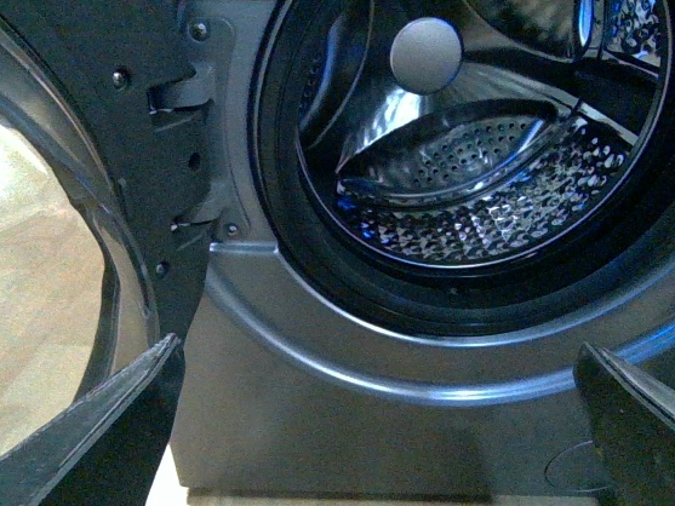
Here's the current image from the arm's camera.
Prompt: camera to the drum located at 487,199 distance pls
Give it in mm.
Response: 650 millimeters

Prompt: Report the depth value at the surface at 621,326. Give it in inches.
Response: 18.2 inches

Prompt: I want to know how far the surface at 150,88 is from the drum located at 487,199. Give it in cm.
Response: 47.7 centimeters

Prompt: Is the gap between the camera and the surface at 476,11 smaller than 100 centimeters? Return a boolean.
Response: True

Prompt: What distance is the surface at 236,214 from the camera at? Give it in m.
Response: 0.397 meters

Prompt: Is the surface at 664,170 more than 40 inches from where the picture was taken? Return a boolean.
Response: False

